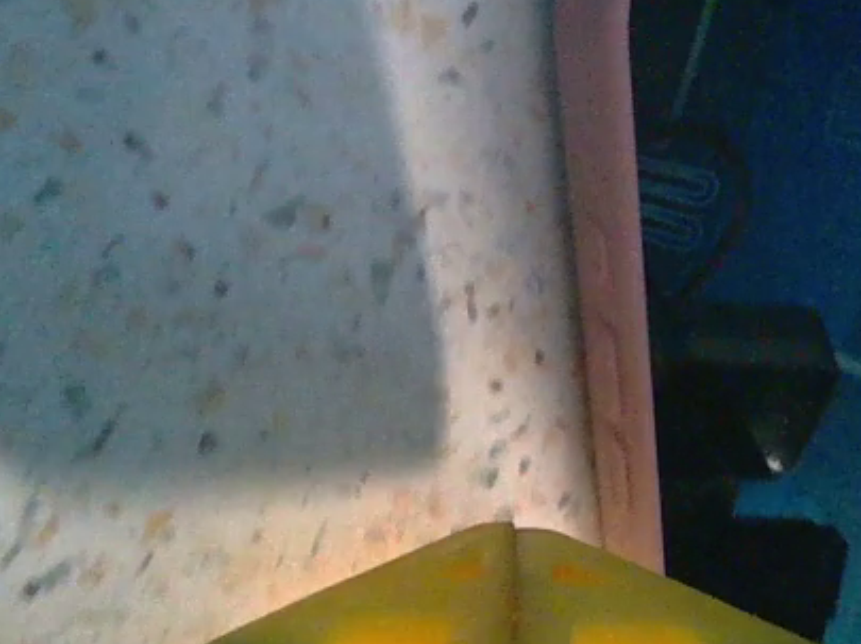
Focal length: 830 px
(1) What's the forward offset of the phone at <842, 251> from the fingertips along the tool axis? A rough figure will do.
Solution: Approximately 3 cm
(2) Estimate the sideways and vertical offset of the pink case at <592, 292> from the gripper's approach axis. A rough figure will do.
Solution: 1 cm to the right, 3 cm up
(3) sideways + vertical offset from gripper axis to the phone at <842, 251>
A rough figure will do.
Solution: 4 cm to the right, 3 cm up
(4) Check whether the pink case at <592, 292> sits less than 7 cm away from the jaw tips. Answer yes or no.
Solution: Yes
